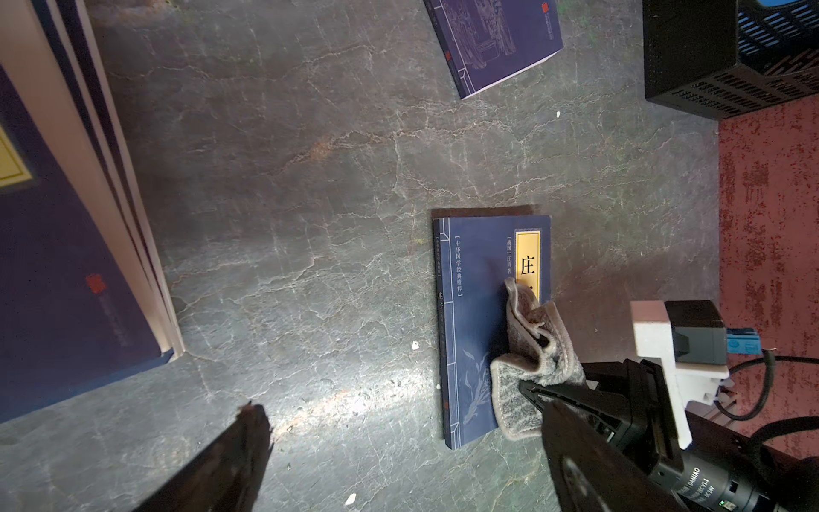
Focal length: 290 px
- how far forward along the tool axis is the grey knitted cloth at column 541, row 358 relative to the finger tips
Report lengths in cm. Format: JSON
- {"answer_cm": 10.7}
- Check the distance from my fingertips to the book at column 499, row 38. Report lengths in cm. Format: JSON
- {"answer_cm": 31.1}
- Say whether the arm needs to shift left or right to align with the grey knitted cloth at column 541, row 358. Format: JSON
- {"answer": "right"}
